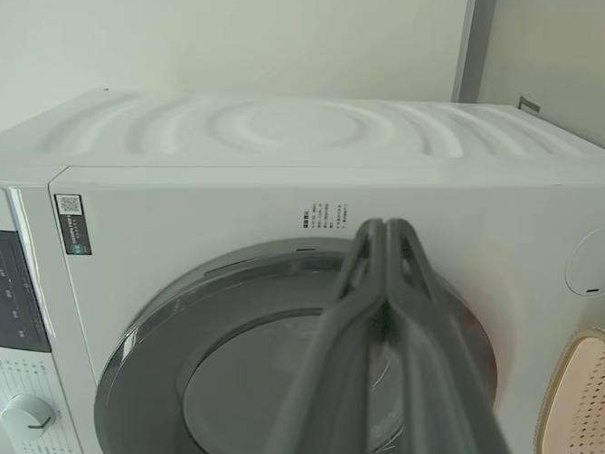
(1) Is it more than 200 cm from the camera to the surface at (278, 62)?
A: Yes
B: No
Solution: B: No
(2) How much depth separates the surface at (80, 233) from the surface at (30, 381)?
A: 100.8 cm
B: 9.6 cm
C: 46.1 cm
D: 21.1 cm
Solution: B: 9.6 cm
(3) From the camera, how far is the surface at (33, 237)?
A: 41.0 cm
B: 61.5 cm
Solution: A: 41.0 cm
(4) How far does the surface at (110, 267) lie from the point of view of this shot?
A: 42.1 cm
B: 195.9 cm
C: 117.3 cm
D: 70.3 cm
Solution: A: 42.1 cm
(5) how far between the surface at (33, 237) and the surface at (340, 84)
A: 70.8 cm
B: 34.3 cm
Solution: A: 70.8 cm
